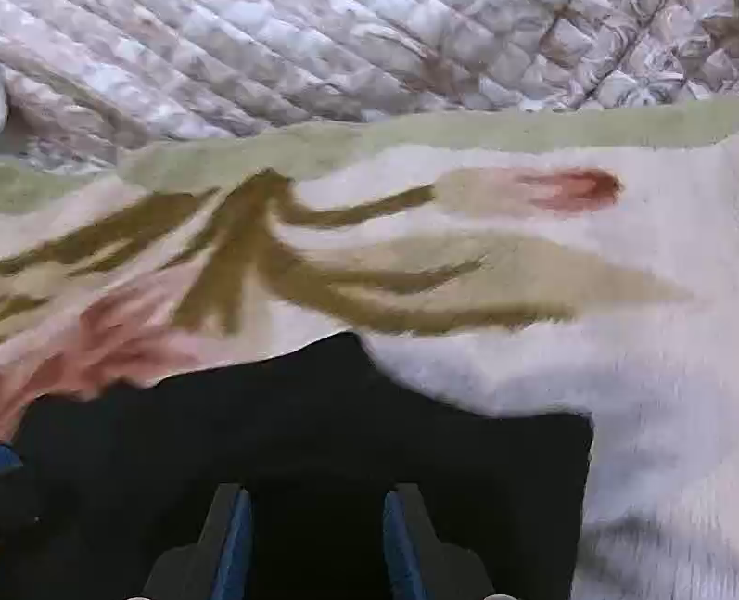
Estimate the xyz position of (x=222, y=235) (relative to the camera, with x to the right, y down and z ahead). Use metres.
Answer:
(-0.089, -0.041, 0.343)

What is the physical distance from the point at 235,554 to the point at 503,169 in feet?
0.853

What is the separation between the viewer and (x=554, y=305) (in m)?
0.214

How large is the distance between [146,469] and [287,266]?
0.523 feet

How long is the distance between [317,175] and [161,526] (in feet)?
0.864

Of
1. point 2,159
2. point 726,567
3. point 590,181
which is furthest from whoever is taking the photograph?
point 2,159

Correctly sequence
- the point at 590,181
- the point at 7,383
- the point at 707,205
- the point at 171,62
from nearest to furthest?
1. the point at 707,205
2. the point at 590,181
3. the point at 7,383
4. the point at 171,62

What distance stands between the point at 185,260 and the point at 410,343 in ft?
0.554

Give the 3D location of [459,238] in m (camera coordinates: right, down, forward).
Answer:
(0.041, -0.028, 0.258)

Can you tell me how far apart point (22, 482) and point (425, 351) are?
5.99 inches

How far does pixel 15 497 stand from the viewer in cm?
12.7

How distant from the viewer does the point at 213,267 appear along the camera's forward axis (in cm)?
32.5

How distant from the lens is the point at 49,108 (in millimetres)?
499

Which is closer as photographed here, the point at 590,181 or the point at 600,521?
the point at 600,521

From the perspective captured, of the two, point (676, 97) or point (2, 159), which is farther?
point (2, 159)

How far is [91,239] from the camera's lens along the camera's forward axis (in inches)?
15.06

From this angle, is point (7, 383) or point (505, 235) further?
point (7, 383)

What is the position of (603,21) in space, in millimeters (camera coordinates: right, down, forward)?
(162, -193, 336)

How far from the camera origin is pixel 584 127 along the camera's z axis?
0.324m

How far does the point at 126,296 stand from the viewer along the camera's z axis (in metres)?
0.313

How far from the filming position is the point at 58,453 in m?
0.176

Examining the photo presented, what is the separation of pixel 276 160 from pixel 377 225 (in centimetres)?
12.4

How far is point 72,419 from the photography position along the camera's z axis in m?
0.188
